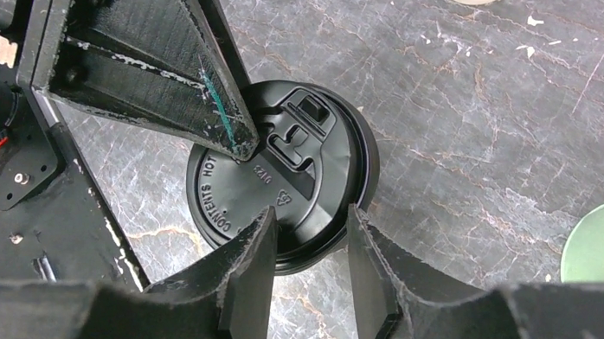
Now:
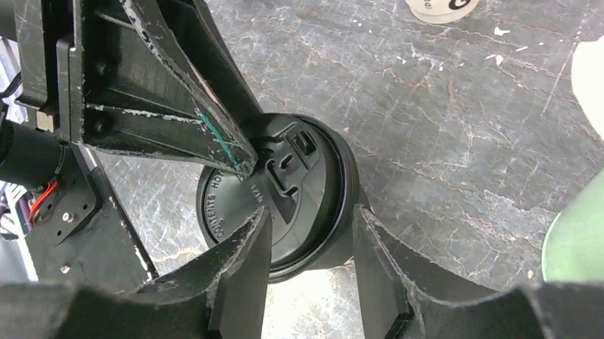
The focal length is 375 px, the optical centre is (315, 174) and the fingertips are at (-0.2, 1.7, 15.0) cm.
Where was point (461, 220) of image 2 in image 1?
[480, 218]
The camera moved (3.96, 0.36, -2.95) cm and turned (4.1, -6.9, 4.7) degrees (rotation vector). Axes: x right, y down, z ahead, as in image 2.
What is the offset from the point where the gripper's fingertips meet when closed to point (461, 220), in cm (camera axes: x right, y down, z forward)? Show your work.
In image 1: (480, 218)
Lens distortion: small
Without the rotation = (480, 218) rotated by (-4.1, 6.9, -4.7) degrees = (544, 233)
Disparity in x = 544 - 461 = 83 px
Pixels from centre = 544 - 315 = 229 px
Depth = (focal length * move right - pixels from centre * move ahead) / disparity = (375 * 3.96 - 229 * (-2.95)) / 83 = (1485 - (-675.55)) / 83 = 2160.55 / 83 = 26.0 cm
Right of the camera = (x - centre x) * depth / focal length = (461 - 315) * 26.0 / 375 = 10.1 cm
Down from the camera = (y - centre y) * depth / focal length = (220 - 174) * 26.0 / 375 = 3.2 cm
From the fingertips = (right, down, depth) - fingertips = (10.1, 3.2, 26.0) - (-0.2, 1.7, 15.0) = (10.3, 1.5, 11.0) cm
If I closed now, would that point be between the fingertips? no
